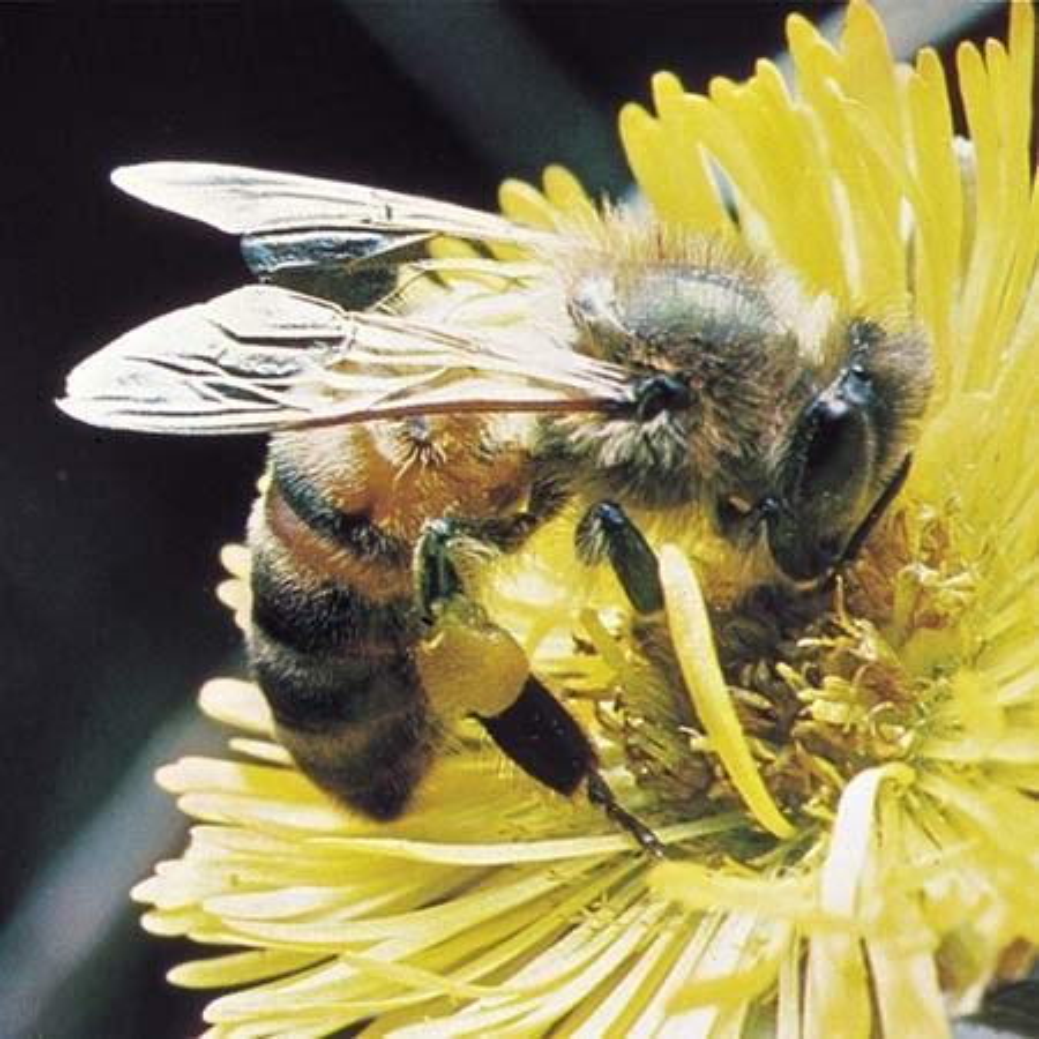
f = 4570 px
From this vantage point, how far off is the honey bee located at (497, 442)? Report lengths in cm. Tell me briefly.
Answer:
Looking through the camera, the honey bee located at (497, 442) is about 7.4 cm away.
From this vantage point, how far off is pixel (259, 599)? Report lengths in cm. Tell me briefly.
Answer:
Looking through the camera, pixel (259, 599) is about 7.5 cm away.
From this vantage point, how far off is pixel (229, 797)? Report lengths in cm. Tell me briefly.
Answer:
Looking through the camera, pixel (229, 797) is about 8.3 cm away.
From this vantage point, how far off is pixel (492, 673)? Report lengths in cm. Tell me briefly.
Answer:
Looking through the camera, pixel (492, 673) is about 7.6 cm away.
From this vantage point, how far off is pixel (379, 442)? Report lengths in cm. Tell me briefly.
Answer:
Looking through the camera, pixel (379, 442) is about 7.3 cm away.
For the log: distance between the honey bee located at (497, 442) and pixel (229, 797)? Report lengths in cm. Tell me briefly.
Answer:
The real-world distance between the honey bee located at (497, 442) and pixel (229, 797) is approximately 1.2 cm.
